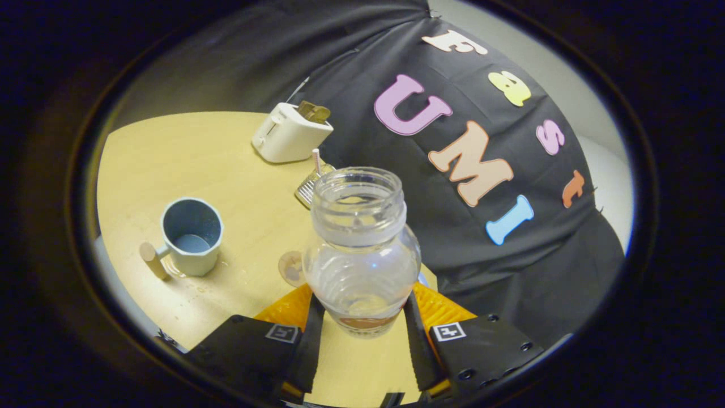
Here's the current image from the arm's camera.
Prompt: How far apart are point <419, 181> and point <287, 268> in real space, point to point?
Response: approx. 27.8 in

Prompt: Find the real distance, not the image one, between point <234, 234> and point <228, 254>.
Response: approx. 1.8 in

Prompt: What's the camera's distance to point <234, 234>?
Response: approx. 10.3 in

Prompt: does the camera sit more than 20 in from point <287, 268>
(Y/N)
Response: N

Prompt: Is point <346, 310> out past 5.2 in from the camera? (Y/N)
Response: N

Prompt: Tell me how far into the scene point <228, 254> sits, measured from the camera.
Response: approx. 9.0 in

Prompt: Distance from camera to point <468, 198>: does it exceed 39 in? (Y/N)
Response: N

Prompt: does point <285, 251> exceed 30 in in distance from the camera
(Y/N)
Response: N

